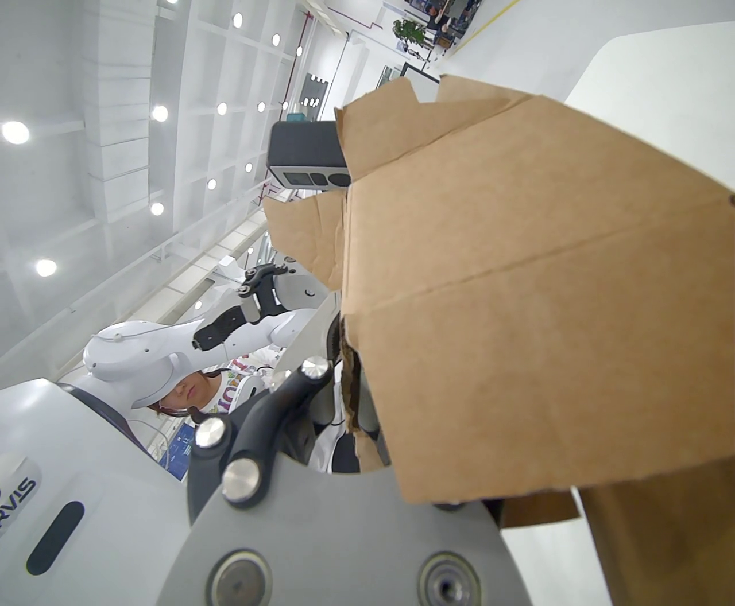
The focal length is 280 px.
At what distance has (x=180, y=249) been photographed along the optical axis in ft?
17.31

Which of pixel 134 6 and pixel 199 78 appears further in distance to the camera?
pixel 199 78

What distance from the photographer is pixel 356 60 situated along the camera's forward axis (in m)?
5.14

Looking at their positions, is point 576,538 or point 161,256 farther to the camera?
point 161,256

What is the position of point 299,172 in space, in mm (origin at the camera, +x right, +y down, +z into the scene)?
(-37, -70, 167)

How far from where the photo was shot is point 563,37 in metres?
1.29

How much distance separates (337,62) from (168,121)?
11.697 ft

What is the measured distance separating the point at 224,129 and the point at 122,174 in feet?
6.65

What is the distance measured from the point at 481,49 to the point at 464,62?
0.47 metres

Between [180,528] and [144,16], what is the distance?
5.36 metres

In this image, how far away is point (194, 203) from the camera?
17.239 ft

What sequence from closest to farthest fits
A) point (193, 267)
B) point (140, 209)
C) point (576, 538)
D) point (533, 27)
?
point (576, 538) → point (533, 27) → point (140, 209) → point (193, 267)

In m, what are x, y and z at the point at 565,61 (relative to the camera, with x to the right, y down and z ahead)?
(1.013, -1.101, 1.218)

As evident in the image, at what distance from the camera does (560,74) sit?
4.022 ft

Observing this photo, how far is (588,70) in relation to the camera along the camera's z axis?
33.3 cm

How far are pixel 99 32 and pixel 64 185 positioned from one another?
1940 millimetres

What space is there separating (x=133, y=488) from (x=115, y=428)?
82 mm

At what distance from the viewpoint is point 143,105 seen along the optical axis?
3742 millimetres

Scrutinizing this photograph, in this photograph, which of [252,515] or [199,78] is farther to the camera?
[199,78]

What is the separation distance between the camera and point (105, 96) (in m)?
3.26

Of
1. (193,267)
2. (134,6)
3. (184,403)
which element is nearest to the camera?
(184,403)

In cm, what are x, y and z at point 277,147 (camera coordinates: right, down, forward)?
(-4.9, -8.3, 16.1)

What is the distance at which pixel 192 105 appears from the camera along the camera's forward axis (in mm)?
4208
